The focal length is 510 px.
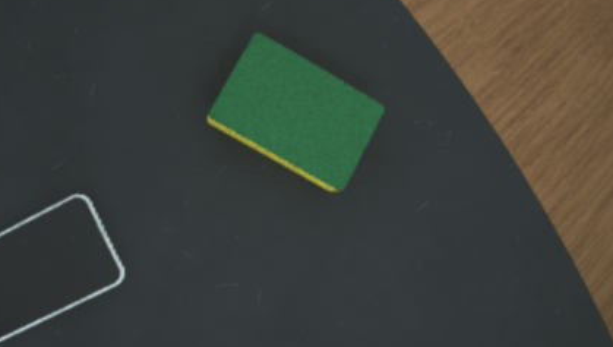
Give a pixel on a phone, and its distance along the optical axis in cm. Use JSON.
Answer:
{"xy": [27, 274], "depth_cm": 32.7}

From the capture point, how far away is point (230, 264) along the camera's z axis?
0.37 metres

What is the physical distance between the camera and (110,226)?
351 millimetres

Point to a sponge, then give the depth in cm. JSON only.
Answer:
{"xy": [296, 113], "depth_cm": 35.2}

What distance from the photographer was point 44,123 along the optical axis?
0.34 meters

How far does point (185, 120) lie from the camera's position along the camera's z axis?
14.40 inches

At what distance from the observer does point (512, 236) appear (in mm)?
423

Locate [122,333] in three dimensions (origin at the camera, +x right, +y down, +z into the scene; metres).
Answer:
(-0.134, 0.118, 0.349)

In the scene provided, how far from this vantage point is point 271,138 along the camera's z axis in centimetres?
34.8

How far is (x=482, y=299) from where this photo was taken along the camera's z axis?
1.358 feet

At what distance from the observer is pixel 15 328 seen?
1.059 feet
